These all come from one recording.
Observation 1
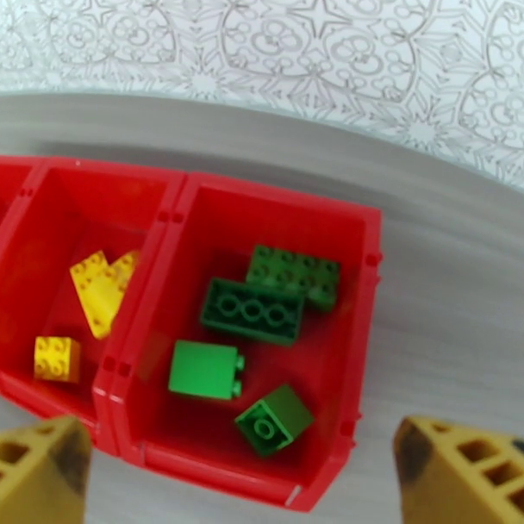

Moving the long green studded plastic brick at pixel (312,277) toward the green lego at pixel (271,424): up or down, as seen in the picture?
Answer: down
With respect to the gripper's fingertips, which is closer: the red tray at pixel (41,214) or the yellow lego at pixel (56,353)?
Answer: yellow lego
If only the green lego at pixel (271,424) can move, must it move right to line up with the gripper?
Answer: nope
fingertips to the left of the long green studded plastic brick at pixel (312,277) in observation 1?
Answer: yep
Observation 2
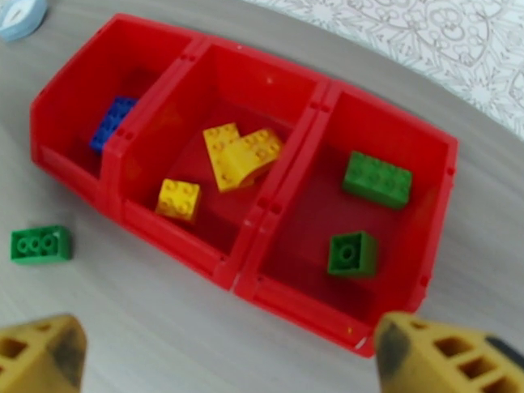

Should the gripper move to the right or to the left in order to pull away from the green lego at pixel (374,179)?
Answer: left
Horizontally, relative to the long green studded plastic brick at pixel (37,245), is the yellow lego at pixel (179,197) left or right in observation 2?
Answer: right
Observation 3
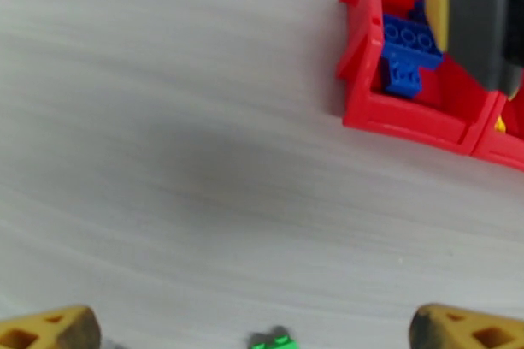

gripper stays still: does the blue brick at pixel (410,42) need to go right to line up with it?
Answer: nope
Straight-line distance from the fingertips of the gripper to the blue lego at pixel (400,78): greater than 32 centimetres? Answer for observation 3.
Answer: nope
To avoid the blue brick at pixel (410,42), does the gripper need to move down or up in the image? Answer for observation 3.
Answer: down
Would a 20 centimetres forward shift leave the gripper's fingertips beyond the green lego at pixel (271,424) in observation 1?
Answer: yep
